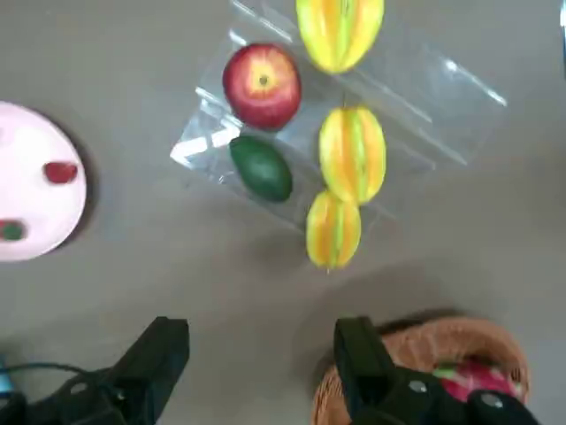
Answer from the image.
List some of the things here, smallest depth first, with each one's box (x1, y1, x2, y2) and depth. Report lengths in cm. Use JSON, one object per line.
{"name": "red apple", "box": [223, 43, 301, 130], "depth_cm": 31.2}
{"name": "clear plastic bag", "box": [171, 0, 506, 228], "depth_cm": 35.6}
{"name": "green avocado", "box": [229, 135, 293, 202], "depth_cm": 40.3}
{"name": "red strawberry", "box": [43, 161, 78, 184], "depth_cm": 43.4}
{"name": "red strawberry", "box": [0, 220, 26, 241], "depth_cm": 44.7}
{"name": "pink plate", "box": [0, 102, 87, 261], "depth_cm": 45.6}
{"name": "pink dragon fruit", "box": [433, 361, 522, 401], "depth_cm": 49.2}
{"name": "brown wicker basket", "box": [311, 317, 530, 425], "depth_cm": 55.5}

